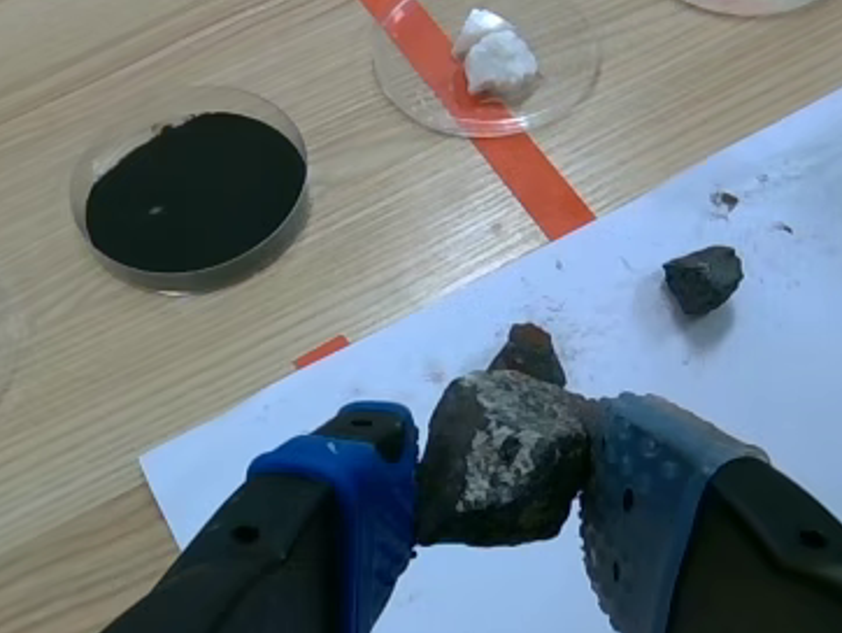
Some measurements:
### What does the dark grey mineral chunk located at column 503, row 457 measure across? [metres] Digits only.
0.026

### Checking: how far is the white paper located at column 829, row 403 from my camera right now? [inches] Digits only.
11.5

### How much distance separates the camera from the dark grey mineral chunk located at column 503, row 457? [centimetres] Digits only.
13.9

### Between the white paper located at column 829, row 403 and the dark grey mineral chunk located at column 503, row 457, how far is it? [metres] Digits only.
0.195

